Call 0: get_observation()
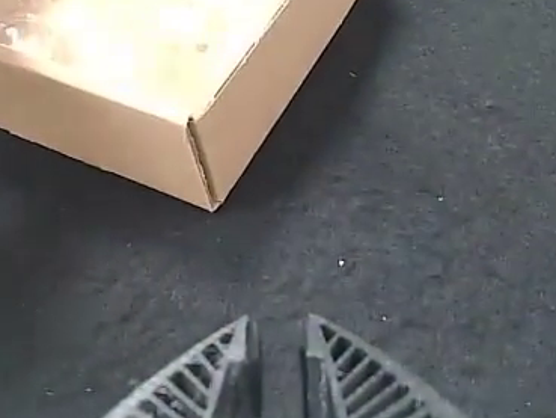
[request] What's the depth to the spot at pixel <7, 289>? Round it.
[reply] 28 centimetres
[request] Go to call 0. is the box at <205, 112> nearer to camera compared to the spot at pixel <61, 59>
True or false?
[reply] true
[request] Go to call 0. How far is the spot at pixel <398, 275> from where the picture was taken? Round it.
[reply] 26 centimetres
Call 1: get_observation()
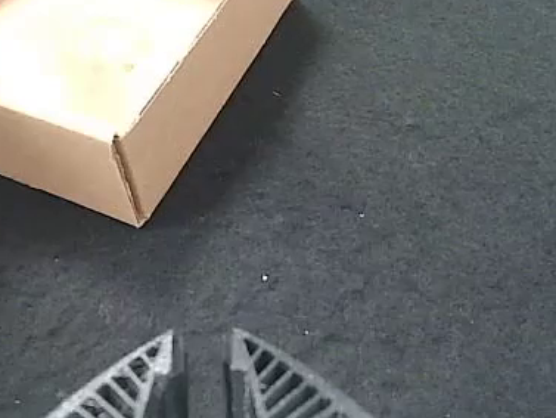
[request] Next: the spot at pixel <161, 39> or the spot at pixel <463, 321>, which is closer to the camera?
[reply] the spot at pixel <463, 321>
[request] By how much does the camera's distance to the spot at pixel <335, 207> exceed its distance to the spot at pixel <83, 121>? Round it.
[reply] 4 centimetres
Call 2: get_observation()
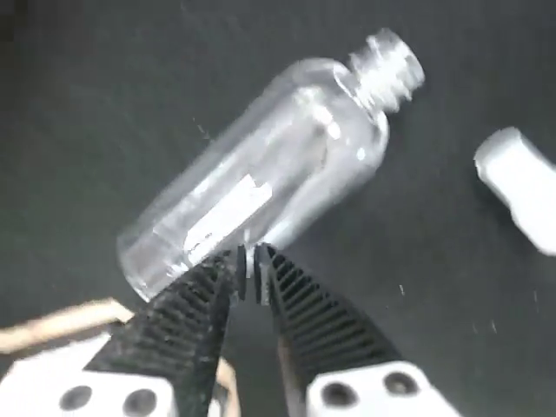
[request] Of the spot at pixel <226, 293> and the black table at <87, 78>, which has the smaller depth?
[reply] the spot at pixel <226, 293>
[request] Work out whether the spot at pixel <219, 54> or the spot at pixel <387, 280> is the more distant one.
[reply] the spot at pixel <387, 280>
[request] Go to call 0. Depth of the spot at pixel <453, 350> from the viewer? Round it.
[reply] 24 centimetres
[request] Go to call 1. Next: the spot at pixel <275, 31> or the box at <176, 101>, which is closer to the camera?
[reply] the box at <176, 101>
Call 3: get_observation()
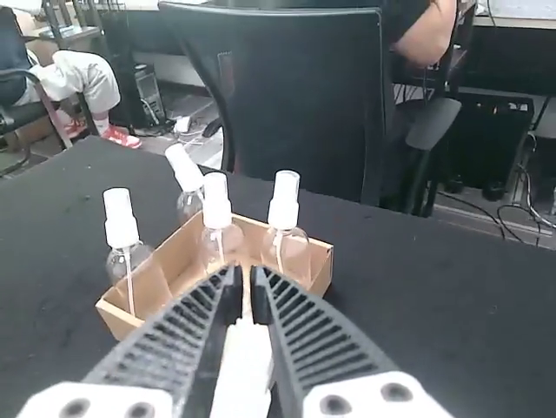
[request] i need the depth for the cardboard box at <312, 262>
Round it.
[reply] 35 centimetres
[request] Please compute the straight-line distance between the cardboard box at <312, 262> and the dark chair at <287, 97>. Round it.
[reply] 37 centimetres
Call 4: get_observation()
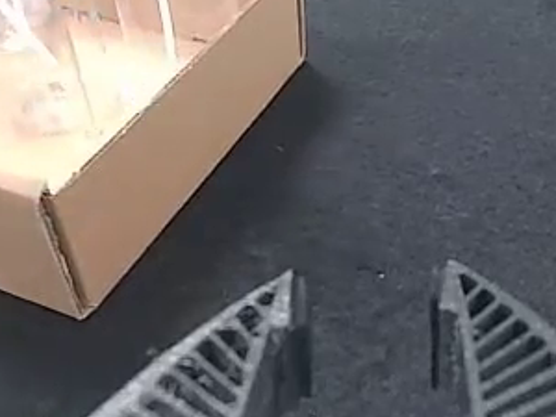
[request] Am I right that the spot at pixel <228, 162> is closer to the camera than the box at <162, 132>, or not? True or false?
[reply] false
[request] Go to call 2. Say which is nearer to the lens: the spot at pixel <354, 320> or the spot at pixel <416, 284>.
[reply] the spot at pixel <354, 320>
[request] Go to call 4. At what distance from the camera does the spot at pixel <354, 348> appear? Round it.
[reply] 24 centimetres
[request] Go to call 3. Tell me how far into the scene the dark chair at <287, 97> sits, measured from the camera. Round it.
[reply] 64 centimetres
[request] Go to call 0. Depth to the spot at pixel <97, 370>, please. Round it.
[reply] 25 centimetres
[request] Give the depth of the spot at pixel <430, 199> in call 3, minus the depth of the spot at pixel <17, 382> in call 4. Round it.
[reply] 113 centimetres
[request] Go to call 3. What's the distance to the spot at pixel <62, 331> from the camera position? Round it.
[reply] 36 centimetres
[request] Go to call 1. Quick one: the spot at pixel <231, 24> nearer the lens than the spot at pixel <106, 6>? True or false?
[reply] true
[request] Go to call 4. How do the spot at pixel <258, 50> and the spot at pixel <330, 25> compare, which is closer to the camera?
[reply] the spot at pixel <258, 50>
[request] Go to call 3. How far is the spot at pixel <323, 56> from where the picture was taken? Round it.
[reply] 57 centimetres
